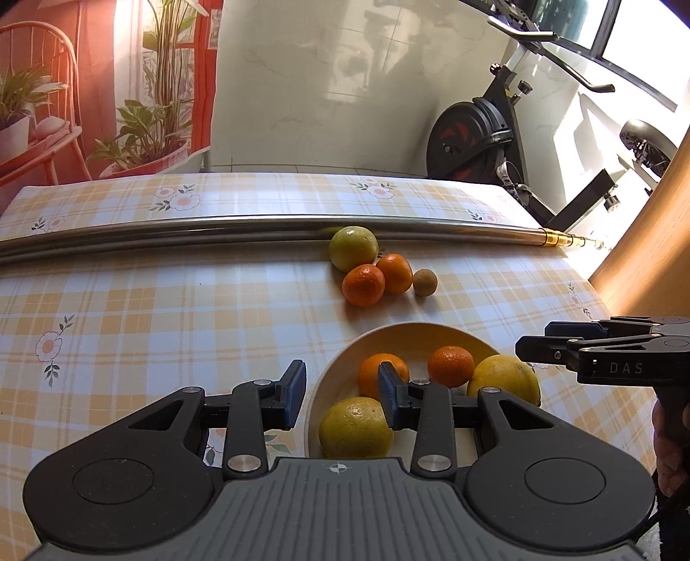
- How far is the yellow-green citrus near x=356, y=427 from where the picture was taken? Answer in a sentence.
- I'd say 6.7 inches.
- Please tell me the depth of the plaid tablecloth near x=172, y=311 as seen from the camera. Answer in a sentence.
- The plaid tablecloth near x=172, y=311 sits about 9.6 inches away.
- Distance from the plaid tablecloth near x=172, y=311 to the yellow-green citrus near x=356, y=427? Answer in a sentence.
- It's about 6.9 inches.
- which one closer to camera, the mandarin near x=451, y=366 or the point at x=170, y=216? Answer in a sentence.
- The nearer one is the mandarin near x=451, y=366.
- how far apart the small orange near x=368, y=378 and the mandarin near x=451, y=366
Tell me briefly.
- About 2.7 inches apart.
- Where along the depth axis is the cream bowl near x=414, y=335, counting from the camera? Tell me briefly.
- Roughly 10.0 inches from the viewpoint.
